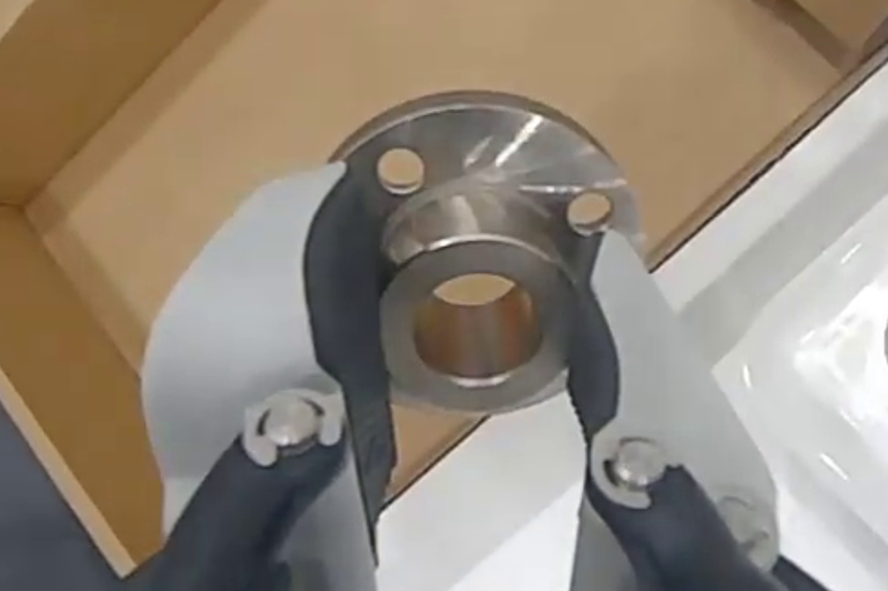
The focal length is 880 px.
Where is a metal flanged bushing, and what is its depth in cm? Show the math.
Position in the image: (489, 188)
Edge pixels: (465, 95), (538, 398)
Size in pixels = √((538 − 465)² + (398 − 95)²) = 312 px
True size ≈ 4.9 cm
Distance = focal length × true size ÷ size in pixels = 880 × 4.9 ÷ 312 = 13.8 cm
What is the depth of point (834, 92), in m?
0.271
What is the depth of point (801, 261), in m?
0.299
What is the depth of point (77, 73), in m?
0.352
